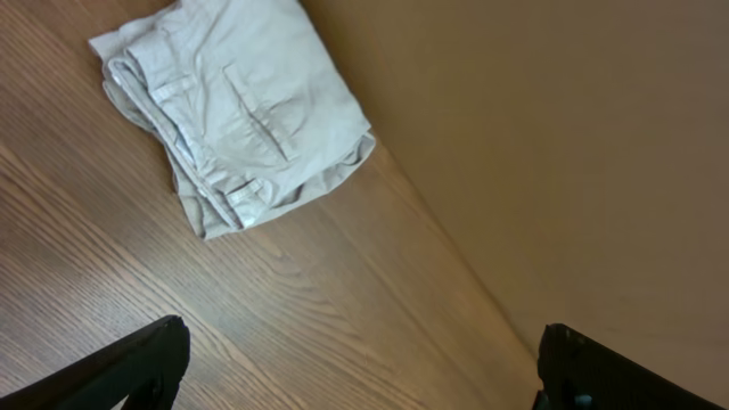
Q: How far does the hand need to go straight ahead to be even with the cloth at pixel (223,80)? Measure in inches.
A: Around 14.5 in forward.
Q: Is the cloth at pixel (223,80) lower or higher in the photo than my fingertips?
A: In the photo, the cloth at pixel (223,80) appears higher than the fingertips.
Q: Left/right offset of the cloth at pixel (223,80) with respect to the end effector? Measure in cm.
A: Something like 16.3 cm left.
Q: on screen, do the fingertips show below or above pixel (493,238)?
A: In the shot, the fingertips are below pixel (493,238).
